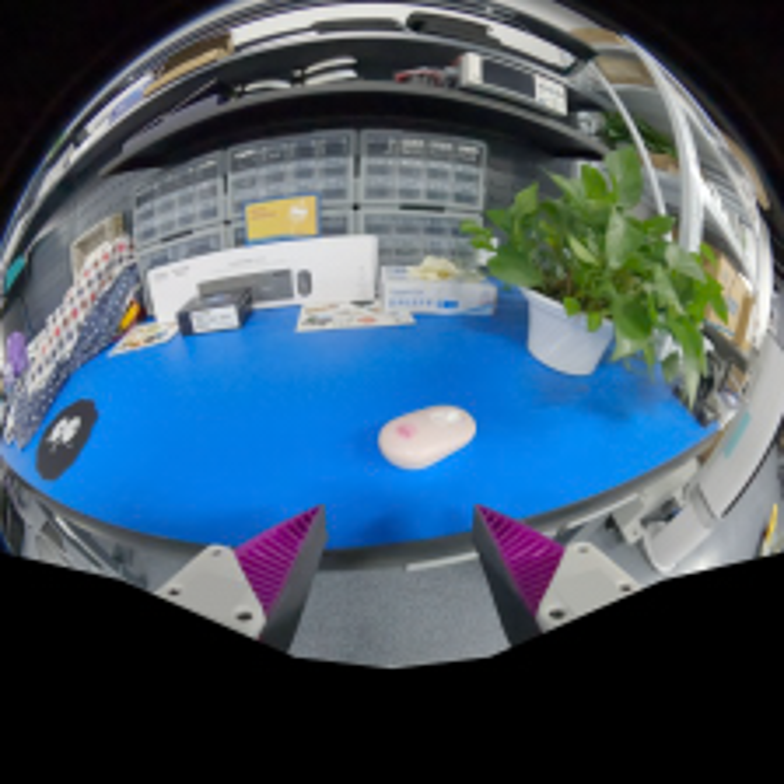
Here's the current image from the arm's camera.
Question: Hauling the green potted plant near (589, 271) over to the small pale mouse near (425, 435), which side of the green potted plant near (589, 271) is the leading side, left or right?
Answer: Left

Question: Put a dot at the midpoint of the green potted plant near (589, 271) and the small pale mouse near (425, 435): is the small pale mouse near (425, 435) to the dot's left or right?
Answer: Left

